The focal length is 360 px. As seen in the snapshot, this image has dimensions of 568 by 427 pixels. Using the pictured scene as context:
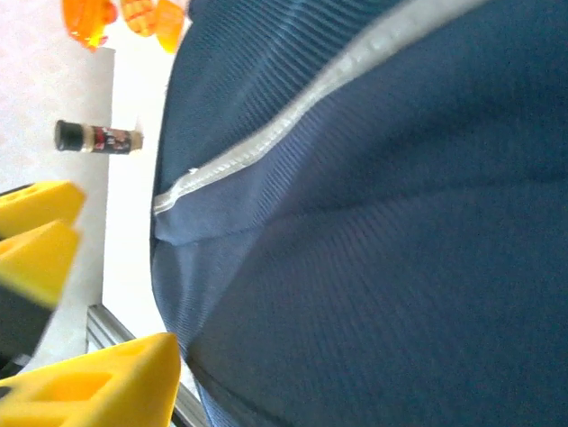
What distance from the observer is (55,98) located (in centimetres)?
60.6

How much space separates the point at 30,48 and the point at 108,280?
40.4cm

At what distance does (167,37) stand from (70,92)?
0.978ft

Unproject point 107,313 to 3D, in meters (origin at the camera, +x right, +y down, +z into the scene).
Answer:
(-0.332, 0.187, 0.662)

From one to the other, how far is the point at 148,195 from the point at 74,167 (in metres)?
0.235

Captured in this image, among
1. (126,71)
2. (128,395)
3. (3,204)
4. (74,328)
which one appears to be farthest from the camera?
(74,328)

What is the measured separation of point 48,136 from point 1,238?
1.549 ft

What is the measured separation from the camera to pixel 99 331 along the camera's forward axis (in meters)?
0.665

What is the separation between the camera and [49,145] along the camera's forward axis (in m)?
0.610

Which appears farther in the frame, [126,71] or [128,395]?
[126,71]

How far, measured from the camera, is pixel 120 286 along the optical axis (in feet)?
1.928

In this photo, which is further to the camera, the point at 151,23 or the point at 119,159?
the point at 119,159

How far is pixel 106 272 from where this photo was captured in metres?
0.633

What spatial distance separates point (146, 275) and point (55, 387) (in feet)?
1.570

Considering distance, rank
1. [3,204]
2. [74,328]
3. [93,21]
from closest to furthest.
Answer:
[3,204] < [93,21] < [74,328]

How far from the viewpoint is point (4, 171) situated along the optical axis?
0.573 meters

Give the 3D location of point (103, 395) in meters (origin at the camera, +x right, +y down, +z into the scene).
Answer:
(-0.032, 0.032, 0.062)

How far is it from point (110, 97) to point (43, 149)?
15.1 centimetres

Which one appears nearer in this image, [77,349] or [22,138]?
[22,138]

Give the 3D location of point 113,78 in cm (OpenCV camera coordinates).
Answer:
(-32.0, -25.3, 66.4)

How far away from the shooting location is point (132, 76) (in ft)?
1.799

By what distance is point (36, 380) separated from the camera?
67 mm

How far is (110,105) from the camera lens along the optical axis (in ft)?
2.162
